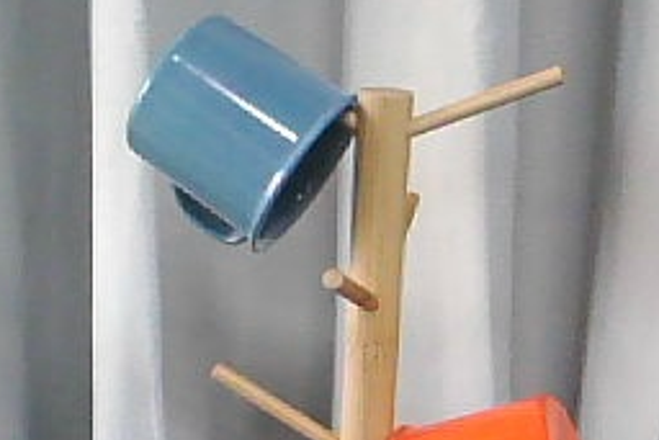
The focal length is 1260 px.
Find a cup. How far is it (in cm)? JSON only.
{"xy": [238, 122], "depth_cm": 48.0}
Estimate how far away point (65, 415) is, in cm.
74.5
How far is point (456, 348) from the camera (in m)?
0.64
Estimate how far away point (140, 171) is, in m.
0.66
